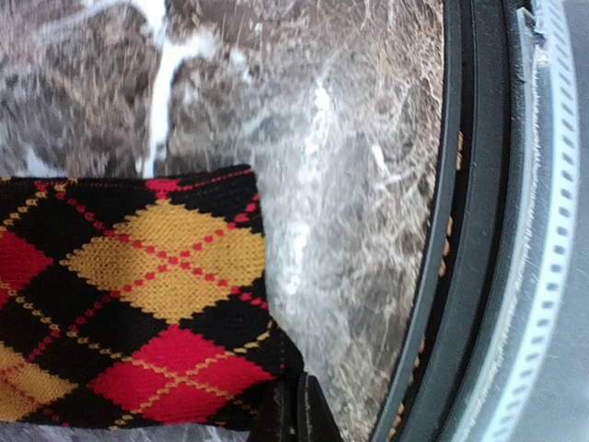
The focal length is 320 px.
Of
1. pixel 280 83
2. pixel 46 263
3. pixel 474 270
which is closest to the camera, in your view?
pixel 46 263

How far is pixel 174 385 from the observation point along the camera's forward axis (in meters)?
0.078

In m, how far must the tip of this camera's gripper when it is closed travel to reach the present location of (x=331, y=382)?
0.021

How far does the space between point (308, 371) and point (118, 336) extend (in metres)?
0.064

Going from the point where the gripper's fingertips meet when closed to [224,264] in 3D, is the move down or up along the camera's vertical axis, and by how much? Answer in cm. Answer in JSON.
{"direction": "up", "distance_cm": 4.1}

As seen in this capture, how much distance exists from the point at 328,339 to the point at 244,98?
3.25 inches

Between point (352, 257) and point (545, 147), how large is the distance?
5.03 inches

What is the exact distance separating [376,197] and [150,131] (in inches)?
2.94

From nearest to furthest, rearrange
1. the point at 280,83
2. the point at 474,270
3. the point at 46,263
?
the point at 46,263 < the point at 280,83 < the point at 474,270

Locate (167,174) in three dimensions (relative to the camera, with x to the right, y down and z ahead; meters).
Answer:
(-0.034, -0.014, 0.086)

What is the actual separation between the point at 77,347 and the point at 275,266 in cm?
6.4

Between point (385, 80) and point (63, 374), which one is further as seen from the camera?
point (385, 80)

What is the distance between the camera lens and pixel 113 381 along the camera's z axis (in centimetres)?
7.3

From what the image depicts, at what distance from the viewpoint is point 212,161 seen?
89 millimetres

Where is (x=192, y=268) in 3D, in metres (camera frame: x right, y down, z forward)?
(-0.024, 0.012, 0.077)

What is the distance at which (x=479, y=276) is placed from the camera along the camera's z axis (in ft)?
0.394

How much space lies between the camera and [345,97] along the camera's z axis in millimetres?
98

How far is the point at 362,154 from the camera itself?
101 millimetres

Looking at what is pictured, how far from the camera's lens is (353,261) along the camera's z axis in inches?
4.04

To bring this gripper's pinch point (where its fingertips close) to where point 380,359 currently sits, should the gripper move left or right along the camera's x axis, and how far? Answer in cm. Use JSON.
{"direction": "right", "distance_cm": 3.4}

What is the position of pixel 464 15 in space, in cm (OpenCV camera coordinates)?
(8.4, -9.8, 11.1)

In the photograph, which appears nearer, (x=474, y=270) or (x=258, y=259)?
(x=258, y=259)

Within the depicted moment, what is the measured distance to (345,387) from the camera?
106 millimetres

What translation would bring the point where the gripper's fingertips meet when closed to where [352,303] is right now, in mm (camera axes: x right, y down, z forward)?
(20, -24, 14)

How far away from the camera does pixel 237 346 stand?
8.3cm

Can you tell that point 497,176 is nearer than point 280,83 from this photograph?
No

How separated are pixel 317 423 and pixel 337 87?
0.319ft
